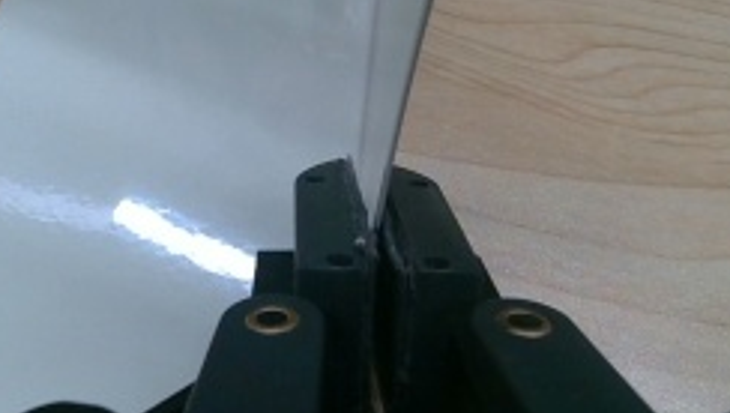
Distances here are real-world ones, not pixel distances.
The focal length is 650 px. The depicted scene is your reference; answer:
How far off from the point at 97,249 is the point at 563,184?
91 mm

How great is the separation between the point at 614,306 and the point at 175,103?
0.309 ft

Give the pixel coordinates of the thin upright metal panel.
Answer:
(405, 4)

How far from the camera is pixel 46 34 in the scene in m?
0.14

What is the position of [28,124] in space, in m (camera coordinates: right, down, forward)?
(-0.069, -0.017, 0.127)

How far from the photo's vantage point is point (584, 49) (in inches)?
6.13

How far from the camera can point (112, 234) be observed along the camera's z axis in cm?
11.6

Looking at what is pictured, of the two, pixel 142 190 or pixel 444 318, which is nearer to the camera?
pixel 444 318

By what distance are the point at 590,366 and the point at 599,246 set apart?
66mm

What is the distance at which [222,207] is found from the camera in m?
0.12

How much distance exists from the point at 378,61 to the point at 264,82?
2.5 cm

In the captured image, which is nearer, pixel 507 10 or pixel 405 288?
pixel 405 288

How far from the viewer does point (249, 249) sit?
0.12 metres

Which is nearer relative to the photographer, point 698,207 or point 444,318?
point 444,318

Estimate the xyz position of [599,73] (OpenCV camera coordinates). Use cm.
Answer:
(5.3, -3.0, 15.2)

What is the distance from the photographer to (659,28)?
0.16m

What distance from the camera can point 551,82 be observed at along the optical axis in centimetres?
14.9

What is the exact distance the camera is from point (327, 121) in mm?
135
